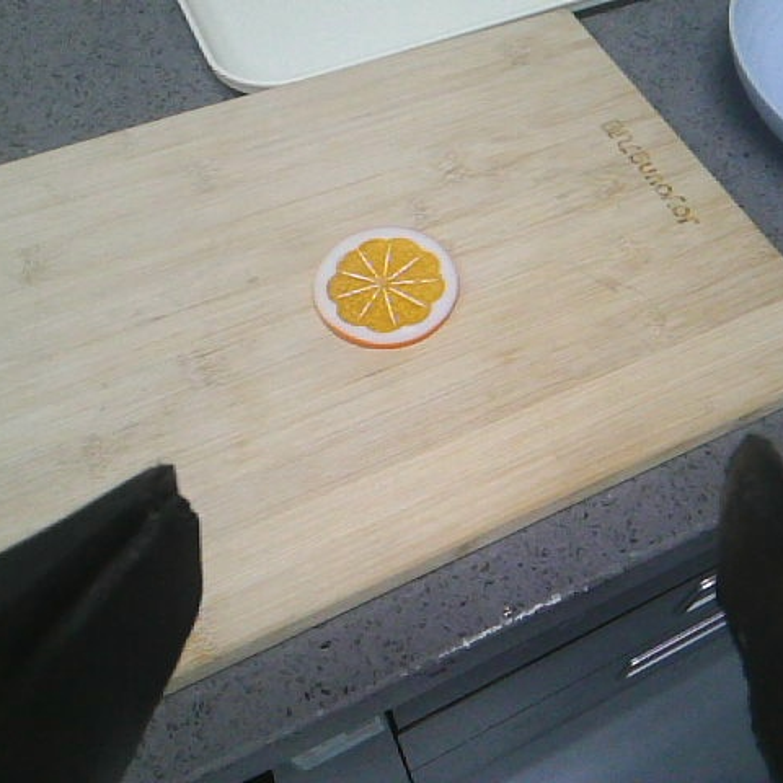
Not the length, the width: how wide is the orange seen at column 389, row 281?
5.6 cm
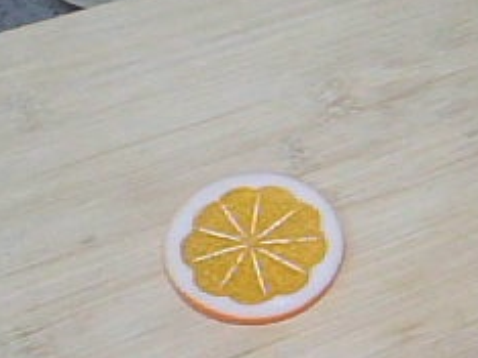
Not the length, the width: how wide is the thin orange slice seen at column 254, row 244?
5.6 cm
